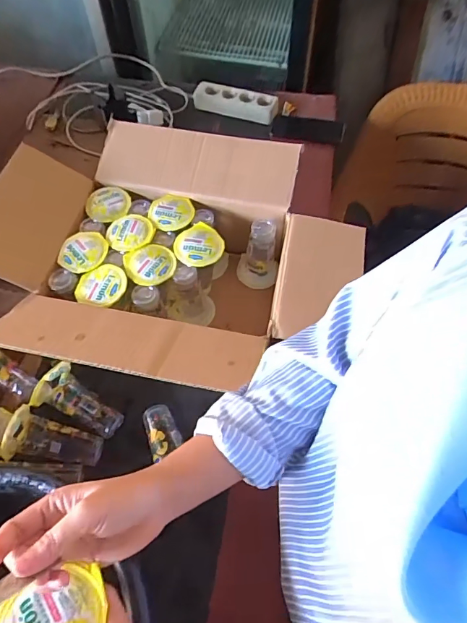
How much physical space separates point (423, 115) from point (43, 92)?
1.032 m

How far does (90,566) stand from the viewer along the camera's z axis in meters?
0.315

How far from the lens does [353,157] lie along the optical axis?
1.137 meters

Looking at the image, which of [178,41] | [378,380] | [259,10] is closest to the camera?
[378,380]

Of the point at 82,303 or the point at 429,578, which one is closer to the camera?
the point at 429,578

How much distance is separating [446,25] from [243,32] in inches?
27.68

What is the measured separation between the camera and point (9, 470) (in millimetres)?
398

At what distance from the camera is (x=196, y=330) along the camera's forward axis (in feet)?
1.843

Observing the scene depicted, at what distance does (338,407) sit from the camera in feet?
1.187

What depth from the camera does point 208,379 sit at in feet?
1.595

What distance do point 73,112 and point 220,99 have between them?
1.173 feet

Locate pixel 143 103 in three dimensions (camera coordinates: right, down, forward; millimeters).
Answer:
(-224, -517, 1072)

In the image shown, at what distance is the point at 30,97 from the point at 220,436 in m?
1.210

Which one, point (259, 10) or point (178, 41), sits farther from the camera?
point (259, 10)

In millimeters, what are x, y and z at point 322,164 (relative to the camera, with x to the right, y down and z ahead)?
(214, -356, 1043)

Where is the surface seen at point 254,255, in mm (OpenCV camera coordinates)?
(34, -94, 719)

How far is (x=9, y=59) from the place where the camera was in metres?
1.269

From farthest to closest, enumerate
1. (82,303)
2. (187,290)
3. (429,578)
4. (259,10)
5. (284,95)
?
(259,10) > (284,95) > (187,290) > (82,303) > (429,578)

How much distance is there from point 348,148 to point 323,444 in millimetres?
951

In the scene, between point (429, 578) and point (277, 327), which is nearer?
point (429, 578)

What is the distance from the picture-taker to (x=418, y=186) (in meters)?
1.234

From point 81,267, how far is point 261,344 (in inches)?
11.56

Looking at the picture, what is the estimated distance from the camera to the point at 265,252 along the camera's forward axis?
2.351 ft
